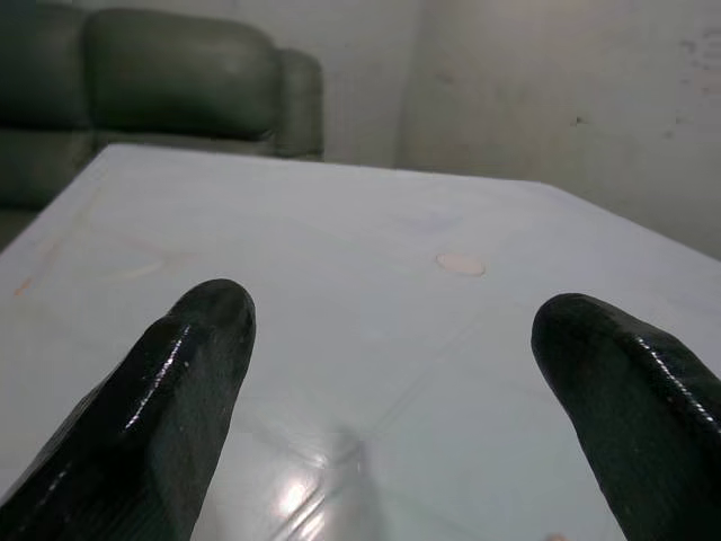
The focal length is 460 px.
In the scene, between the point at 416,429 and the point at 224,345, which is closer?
the point at 224,345

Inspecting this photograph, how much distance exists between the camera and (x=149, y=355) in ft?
0.22

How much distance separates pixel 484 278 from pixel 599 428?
0.38m

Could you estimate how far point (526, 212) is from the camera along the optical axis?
791 millimetres

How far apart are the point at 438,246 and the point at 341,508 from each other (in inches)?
13.49

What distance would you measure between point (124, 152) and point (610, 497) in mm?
930

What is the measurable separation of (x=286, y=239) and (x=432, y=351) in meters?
0.21

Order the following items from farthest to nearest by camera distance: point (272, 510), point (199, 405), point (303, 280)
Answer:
point (303, 280) > point (272, 510) > point (199, 405)

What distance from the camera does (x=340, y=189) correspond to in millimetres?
785

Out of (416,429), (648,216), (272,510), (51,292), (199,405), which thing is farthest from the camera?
(648,216)

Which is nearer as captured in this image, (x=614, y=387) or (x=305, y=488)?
(x=614, y=387)

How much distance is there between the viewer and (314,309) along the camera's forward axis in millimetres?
355

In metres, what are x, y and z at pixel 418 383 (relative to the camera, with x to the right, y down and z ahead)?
(0.033, 0.070, 0.292)

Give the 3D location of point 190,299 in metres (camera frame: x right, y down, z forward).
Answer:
(-0.034, 0.005, 0.089)

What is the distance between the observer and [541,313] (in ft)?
0.33

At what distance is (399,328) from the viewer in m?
0.35

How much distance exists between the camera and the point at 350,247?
471 millimetres

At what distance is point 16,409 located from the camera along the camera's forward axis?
0.23 m

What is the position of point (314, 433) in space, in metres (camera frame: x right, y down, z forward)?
(-0.027, 0.084, 0.243)

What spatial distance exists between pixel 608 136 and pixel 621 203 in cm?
13.4

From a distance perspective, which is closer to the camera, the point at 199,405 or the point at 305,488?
the point at 199,405

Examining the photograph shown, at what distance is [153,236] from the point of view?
1.410ft
